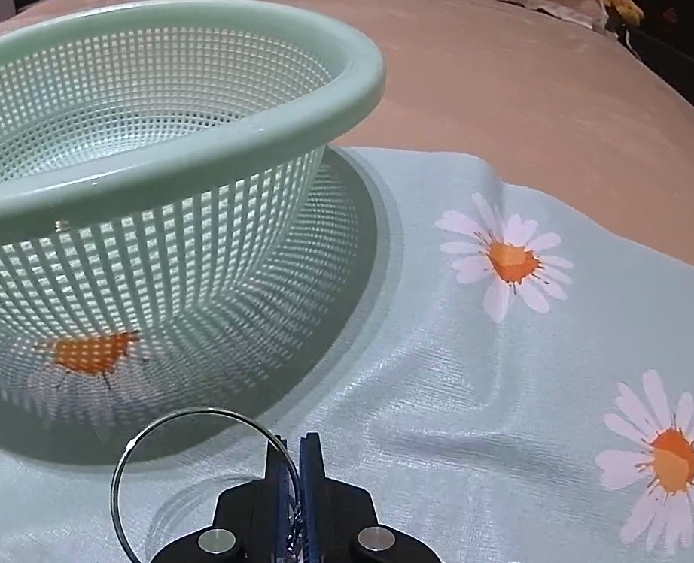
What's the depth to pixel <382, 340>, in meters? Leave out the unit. 0.15
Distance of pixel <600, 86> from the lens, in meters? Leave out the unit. 0.45
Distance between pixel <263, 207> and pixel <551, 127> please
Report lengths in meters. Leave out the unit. 0.27
